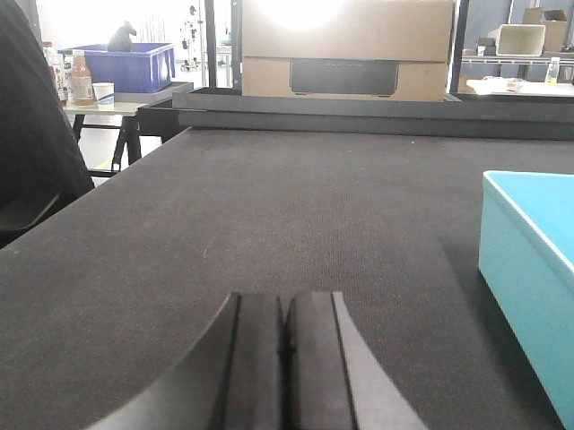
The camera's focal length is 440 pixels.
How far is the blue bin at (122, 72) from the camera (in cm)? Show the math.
Real span ≈ 13.5 cm
Edges: (122, 52), (122, 91)
Span in pixels = 91 − 52 = 39 px
Depth = focal length × real span / span in pixels = 440 × 13.5 / 39 = 152.3 cm
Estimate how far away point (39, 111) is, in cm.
87.4
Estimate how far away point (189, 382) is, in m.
0.08
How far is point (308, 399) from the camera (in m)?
0.07
